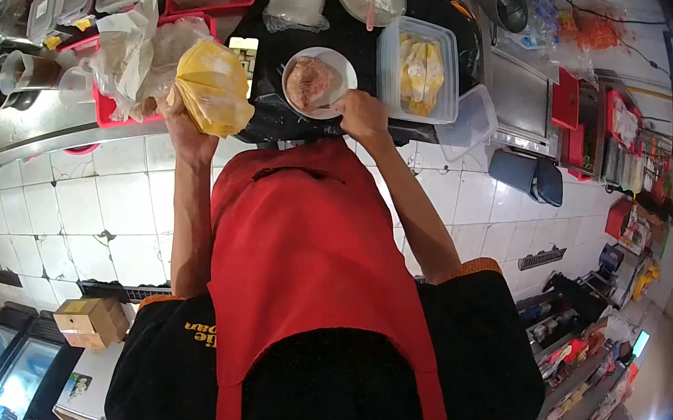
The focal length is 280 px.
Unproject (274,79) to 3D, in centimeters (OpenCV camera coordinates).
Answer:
(-13.5, -30.6, 58.7)

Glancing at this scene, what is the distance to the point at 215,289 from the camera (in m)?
0.277

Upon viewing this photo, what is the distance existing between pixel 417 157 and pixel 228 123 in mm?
1489

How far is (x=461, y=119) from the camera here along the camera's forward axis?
2.400 ft

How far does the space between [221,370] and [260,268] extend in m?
0.117

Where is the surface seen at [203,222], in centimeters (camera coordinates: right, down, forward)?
(-21.2, 1.9, 41.1)

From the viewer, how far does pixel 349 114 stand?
48.4 centimetres

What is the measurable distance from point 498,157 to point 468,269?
1873 millimetres

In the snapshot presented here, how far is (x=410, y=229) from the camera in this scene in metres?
0.474

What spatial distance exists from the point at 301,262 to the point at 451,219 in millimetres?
1892

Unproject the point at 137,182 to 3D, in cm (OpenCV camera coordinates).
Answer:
(-115.5, -16.9, 132.4)

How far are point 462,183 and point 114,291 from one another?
2598mm

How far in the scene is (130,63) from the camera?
36.7 cm

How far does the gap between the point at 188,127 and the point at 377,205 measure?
0.317m

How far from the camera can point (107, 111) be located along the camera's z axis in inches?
17.02

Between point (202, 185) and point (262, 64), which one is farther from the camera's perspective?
point (262, 64)

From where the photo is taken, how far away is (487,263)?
0.370m

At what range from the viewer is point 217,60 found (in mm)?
342

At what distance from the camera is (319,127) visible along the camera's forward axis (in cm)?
64.4
